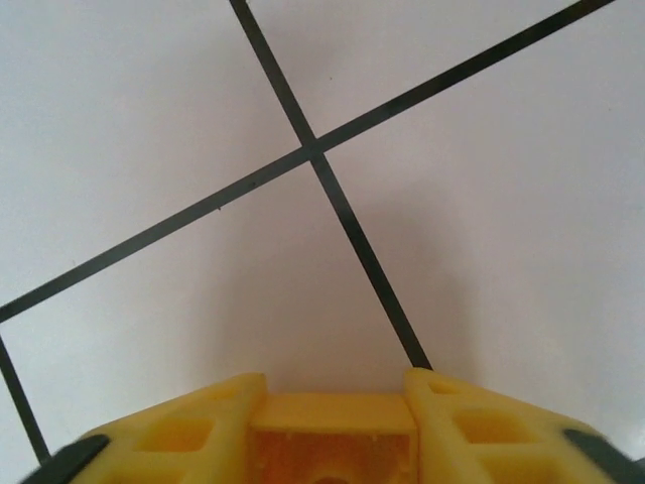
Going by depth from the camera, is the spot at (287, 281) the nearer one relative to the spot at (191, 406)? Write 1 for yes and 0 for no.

0

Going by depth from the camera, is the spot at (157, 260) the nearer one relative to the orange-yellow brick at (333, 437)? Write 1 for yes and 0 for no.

0

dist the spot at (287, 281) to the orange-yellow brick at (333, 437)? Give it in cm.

Straight-line distance, the spot at (287, 281) to the orange-yellow brick at (333, 437): 3.7 cm.

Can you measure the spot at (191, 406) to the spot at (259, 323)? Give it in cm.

The spot at (191, 406) and the spot at (259, 323) are 3.0 cm apart.

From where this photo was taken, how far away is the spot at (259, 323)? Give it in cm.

The distance between the lens and the spot at (259, 323) is 9.9 cm.

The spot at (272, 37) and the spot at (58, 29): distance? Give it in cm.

The real-world distance between the spot at (272, 37) and the spot at (58, 29) is approximately 6.0 cm.

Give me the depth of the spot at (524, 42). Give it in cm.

The spot at (524, 42) sits 9.5 cm from the camera.

